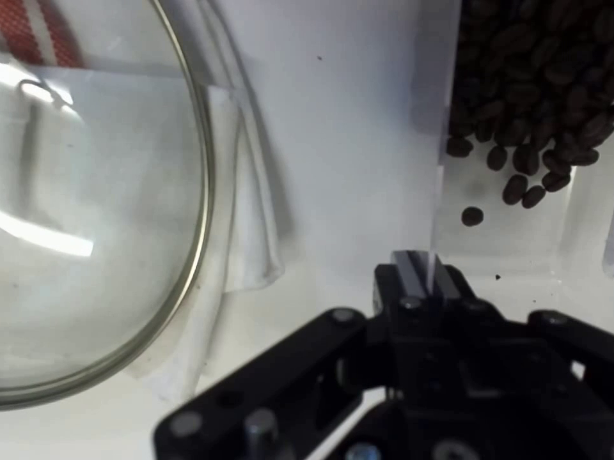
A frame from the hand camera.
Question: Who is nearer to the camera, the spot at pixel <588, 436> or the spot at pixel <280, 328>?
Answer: Should be the spot at pixel <588, 436>.

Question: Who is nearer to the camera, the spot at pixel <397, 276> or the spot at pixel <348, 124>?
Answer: Should be the spot at pixel <397, 276>.

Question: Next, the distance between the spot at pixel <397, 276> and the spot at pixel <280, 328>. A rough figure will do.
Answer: About 10 cm.

